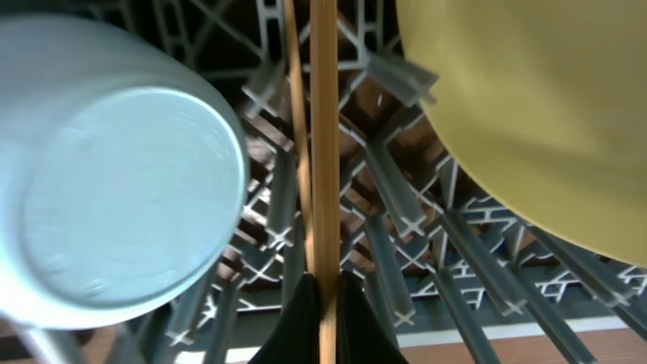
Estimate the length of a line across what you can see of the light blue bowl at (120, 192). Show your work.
Actual size ≈ 10.6 cm
Edge pixels: (124, 31), (124, 320)
Size in pixels = 320 - 31 = 289 px
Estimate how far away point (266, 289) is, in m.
0.266
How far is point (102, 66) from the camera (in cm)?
9.6
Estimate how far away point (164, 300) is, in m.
0.133
